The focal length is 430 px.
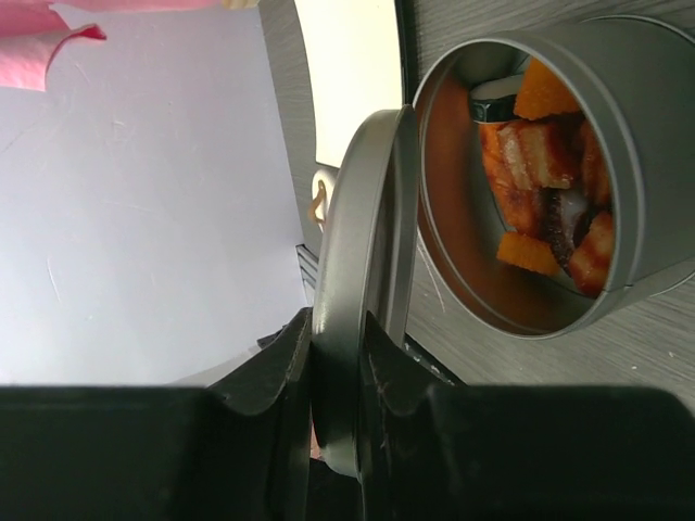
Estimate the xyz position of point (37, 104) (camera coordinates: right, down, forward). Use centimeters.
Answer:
(-46.2, -24.4, 64.1)

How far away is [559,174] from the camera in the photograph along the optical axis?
0.19m

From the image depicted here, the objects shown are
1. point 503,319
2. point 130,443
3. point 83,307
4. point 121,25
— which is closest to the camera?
point 130,443

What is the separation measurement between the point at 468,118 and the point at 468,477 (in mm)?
244

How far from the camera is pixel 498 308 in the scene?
0.23 m

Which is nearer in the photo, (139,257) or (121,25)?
(121,25)

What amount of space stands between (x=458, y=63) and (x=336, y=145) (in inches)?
10.71

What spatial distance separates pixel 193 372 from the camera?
882 mm

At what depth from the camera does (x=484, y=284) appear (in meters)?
0.25

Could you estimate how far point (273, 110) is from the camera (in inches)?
30.32

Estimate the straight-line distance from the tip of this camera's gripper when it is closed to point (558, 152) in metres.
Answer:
0.13

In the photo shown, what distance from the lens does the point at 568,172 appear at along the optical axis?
18.8cm

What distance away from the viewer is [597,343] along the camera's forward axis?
0.24m

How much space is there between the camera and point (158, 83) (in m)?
0.69

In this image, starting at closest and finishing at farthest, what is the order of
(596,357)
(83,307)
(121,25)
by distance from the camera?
(596,357) < (121,25) < (83,307)

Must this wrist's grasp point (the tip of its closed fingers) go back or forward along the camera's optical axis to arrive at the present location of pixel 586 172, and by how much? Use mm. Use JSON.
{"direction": "forward", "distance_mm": 32}

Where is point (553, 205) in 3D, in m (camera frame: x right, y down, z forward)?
(0.104, -0.029, 0.209)

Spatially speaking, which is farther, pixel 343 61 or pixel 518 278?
pixel 343 61

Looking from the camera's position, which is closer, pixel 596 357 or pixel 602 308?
pixel 602 308

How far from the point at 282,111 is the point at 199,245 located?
29.4 centimetres

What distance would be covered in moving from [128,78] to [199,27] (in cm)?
14.0

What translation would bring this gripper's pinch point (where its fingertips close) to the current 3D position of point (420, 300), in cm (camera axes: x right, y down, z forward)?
(8.1, 1.7, 27.7)

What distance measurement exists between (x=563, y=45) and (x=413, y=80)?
7.77 inches

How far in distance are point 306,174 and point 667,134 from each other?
1.862 ft

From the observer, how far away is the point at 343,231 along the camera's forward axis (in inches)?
4.65

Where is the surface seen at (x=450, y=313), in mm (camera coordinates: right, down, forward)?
(96, 42, 378)

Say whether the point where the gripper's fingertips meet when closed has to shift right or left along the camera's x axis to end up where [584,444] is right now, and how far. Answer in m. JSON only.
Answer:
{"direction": "right", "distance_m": 0.021}
